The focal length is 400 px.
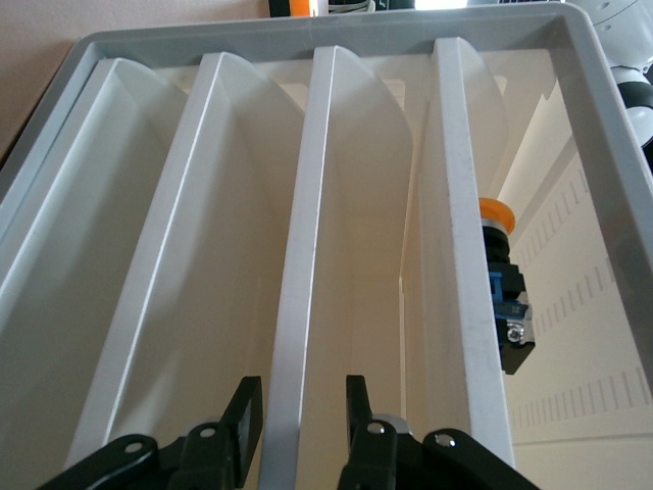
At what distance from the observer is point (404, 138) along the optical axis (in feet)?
0.859

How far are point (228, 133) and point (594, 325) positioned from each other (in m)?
0.221

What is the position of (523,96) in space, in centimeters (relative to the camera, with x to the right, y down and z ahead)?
(11.9, -9.3, 24.0)

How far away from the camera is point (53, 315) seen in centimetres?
19.0

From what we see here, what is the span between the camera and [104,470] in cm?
9.9

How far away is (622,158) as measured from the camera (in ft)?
0.529

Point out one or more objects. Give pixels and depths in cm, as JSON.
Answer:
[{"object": "orange-capped button", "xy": [500, 296], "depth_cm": 16.6}]

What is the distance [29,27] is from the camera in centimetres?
20.4

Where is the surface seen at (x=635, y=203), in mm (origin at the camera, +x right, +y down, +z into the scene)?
(118, -18, 151)

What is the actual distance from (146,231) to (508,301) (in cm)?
16.1

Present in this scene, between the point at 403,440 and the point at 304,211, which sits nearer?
the point at 403,440

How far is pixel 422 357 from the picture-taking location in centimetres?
20.7

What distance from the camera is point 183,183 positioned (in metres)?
0.190

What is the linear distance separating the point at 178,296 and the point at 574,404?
0.661ft

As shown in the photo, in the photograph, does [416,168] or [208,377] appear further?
[416,168]

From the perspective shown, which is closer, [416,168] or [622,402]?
[622,402]

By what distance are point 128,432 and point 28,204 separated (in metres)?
0.120

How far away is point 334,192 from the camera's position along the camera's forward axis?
23.4cm
